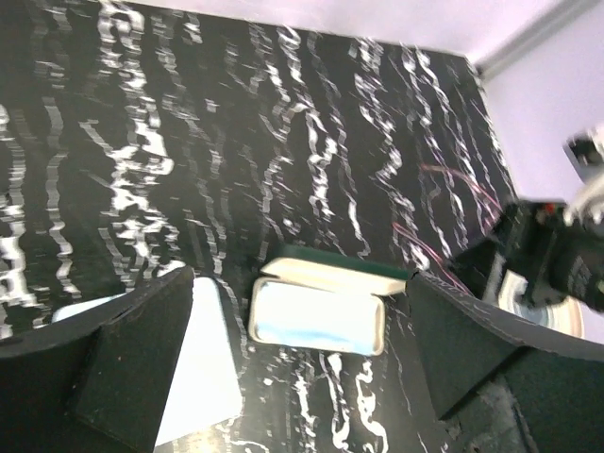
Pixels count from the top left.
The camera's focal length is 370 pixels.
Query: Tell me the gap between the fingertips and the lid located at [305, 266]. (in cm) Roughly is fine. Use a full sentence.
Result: The lid located at [305, 266] lies roughly 20 cm from the fingertips.
